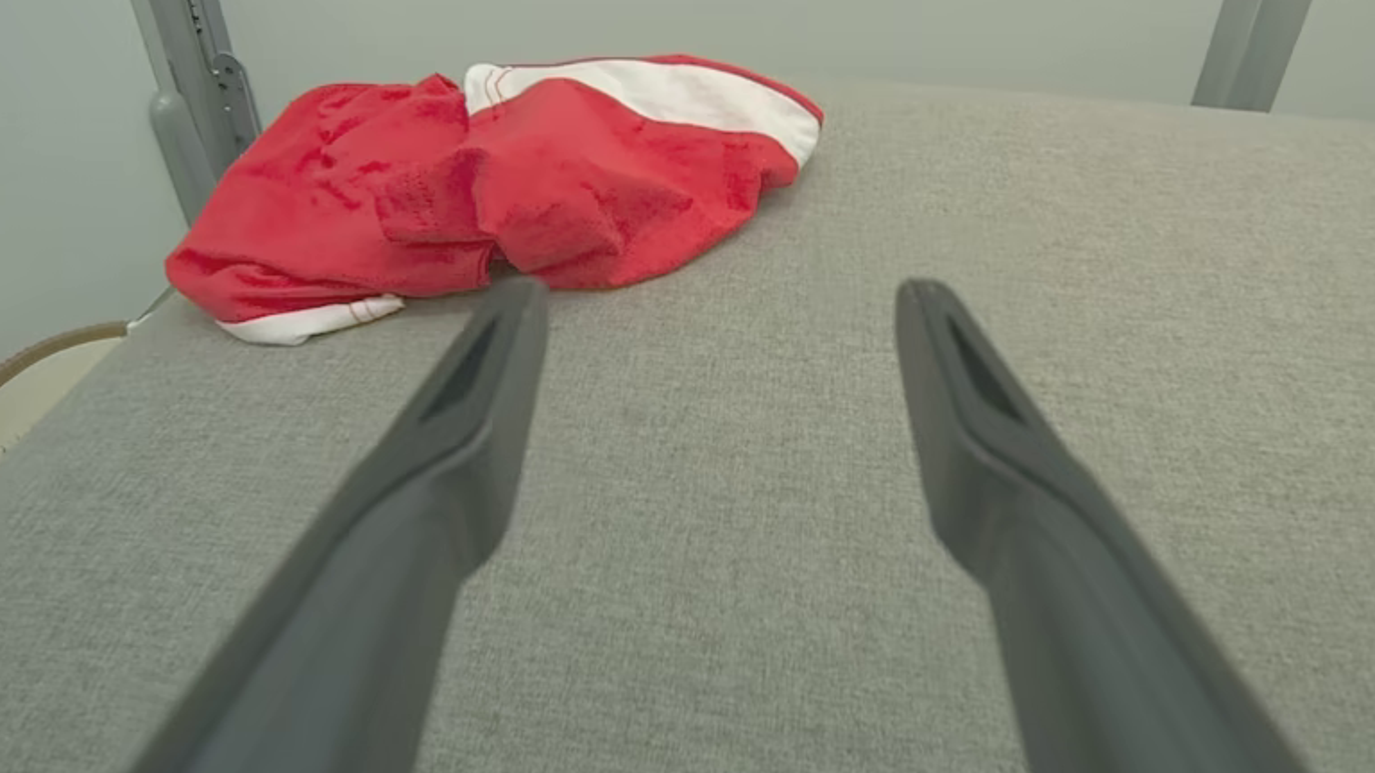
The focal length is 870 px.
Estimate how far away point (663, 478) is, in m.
0.259
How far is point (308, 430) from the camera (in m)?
0.279
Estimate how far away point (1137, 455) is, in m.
0.263
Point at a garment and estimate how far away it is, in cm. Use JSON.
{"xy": [577, 169], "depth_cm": 31.4}
